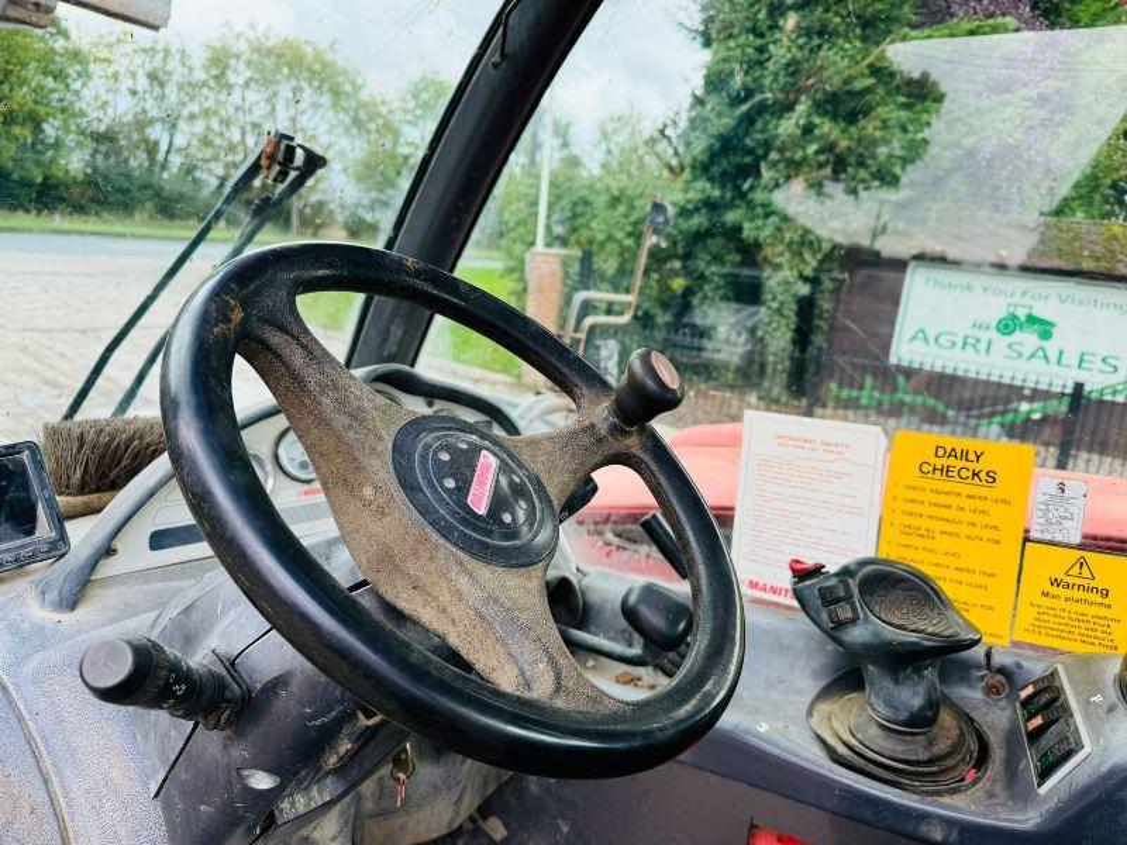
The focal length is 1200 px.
For a two-finger grasp, how wide is the yellow warning sticker seen at (961, 518), in mm? Reply in plain English.
The yellow warning sticker seen at (961, 518) is approximately 139 millimetres in width.
Let me know the length of the black steering wheel rim seen at (343, 616). In mm, please. Reply in plain English.
At full length, the black steering wheel rim seen at (343, 616) measures close to 362 millimetres.
Figure out the length of the steering wheel seen at (440, 518). In mm, please. Reply in plain English.
At full length, the steering wheel seen at (440, 518) measures close to 409 millimetres.
How far do you reckon the control lever seen at (889, 671) is from the black steering wheel rim seen at (343, 616), in mm? Reply in plain English.
Measured in 3D, the distance from the control lever seen at (889, 671) to the black steering wheel rim seen at (343, 616) is 526 millimetres.
The handheld brush seen at (97, 458) or the black steering wheel rim seen at (343, 616), farther from camera? Reply in plain English.
Of the handheld brush seen at (97, 458) and the black steering wheel rim seen at (343, 616), the more remote from the camera is the handheld brush.
